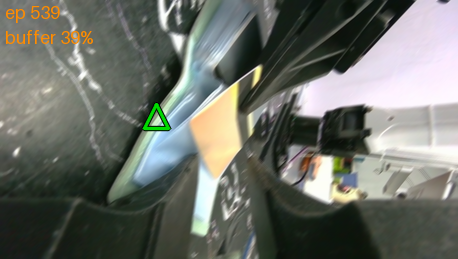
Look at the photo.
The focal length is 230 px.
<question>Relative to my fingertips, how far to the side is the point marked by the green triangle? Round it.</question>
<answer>left 3 cm</answer>
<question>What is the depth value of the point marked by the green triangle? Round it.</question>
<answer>approx. 12 cm</answer>
